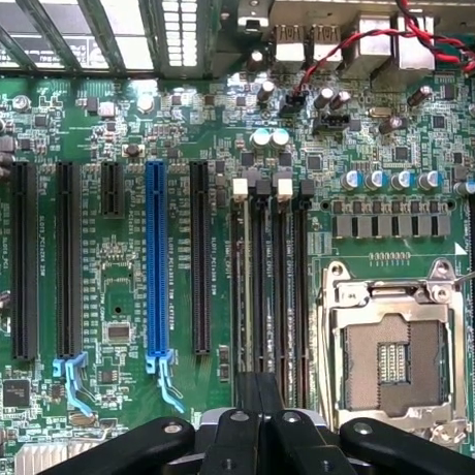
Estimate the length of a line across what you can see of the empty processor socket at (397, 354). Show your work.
True span ≈ 7.7 cm
Endpoints: (317, 356), (464, 353)
Apparent span = √((464 - 317)² + (356 - 353)²) = 147 px
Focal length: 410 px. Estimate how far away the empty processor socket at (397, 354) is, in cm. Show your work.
Depth = focal length · true span / apparent span = 410 · 7.7 / 147 = 21.5 cm
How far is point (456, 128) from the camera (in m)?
0.212
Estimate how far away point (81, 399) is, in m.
0.193
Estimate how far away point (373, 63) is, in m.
0.190
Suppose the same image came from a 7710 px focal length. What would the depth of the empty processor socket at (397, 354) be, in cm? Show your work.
Depth = focal length · true span / apparent span = 7710 · 7.7 / 147 = 403.9 cm
